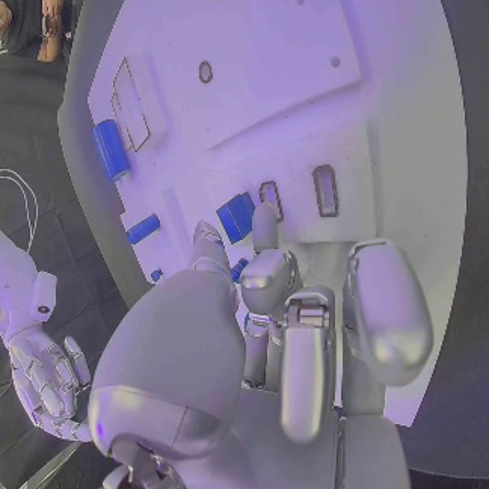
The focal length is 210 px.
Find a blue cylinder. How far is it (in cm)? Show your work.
Location: (112, 153)
Endpoints: (102, 123), (120, 177)
Apparent size = √((120 − 102)² + (177 − 123)²) = 57 px
True size ≈ 6.1 cm
Depth = focal length × true size / apparent size = 210 × 6.1 / 57 = 22.5 cm
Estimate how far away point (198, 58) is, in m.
0.111
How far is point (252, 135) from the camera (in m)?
0.123
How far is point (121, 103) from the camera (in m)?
0.168
